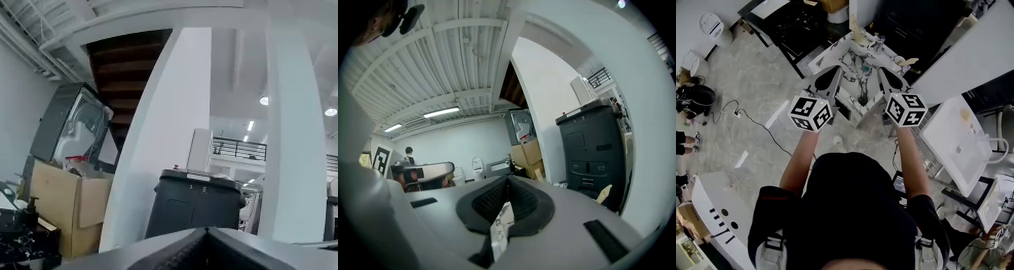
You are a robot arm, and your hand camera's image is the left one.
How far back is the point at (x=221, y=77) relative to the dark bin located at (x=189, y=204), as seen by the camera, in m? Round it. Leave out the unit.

4.2

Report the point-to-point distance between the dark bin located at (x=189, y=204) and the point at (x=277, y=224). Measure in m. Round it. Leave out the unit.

0.5

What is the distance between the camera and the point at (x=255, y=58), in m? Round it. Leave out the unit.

4.0

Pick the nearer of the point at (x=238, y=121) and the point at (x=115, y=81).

point at (x=115, y=81)

